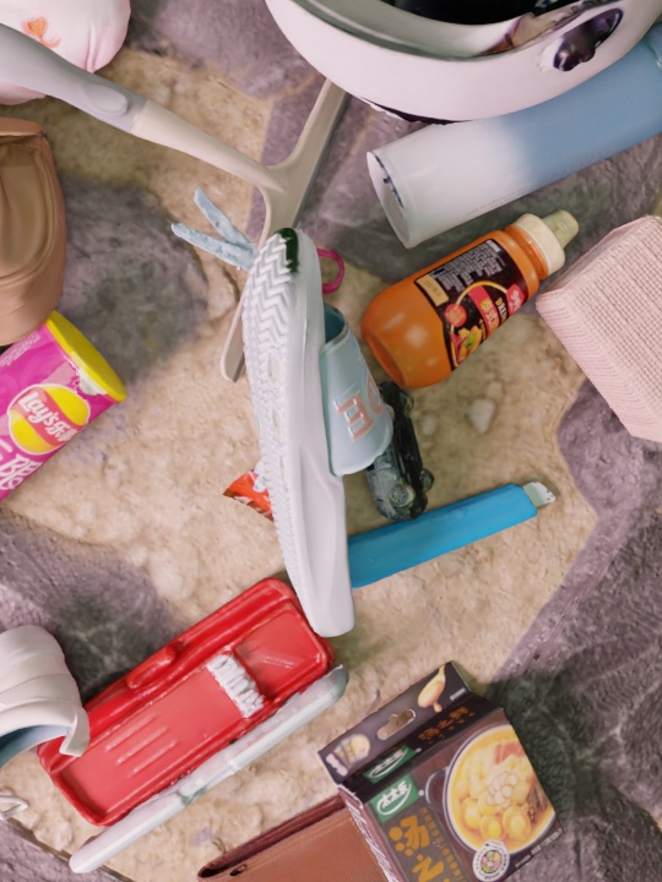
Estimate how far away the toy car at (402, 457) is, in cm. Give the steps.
Edges: (378, 385), (415, 517)
Physical span across the view ~ 8.8 cm
Span in pixels = sqrt((415 - 378)**2 + (517 - 385)**2) = 137 px
Focal length ~ 1120 px
Depth = focal length * physical span / span in pixels = 1120 * 8.8 / 137 = 71.9 cm
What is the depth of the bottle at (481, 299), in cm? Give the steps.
Edges: (386, 373), (564, 210)
Physical span across the view ~ 15.0 cm
Span in pixels = sqrt((564 - 386)**2 + (373 - 210)**2) = 241 px
Depth = focal length * physical span / span in pixels = 1120 * 15.0 / 241 = 69.7 cm
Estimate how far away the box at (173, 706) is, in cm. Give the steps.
Edges: (70, 864), (346, 671)
Physical span across the view ~ 21.0 cm
Span in pixels = sqrt((346 - 70)**2 + (864 - 671)**2) = 337 px
Depth = focal length * physical span / span in pixels = 1120 * 21.0 / 337 = 69.8 cm
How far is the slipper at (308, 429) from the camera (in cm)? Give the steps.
Edges: (288, 231), (344, 635)
Physical span across the view ~ 23.8 cm
Span in pixels = sqrt((344 - 288)**2 + (635 - 231)**2) = 408 px
Depth = focal length * physical span / span in pixels = 1120 * 23.8 / 408 = 65.3 cm
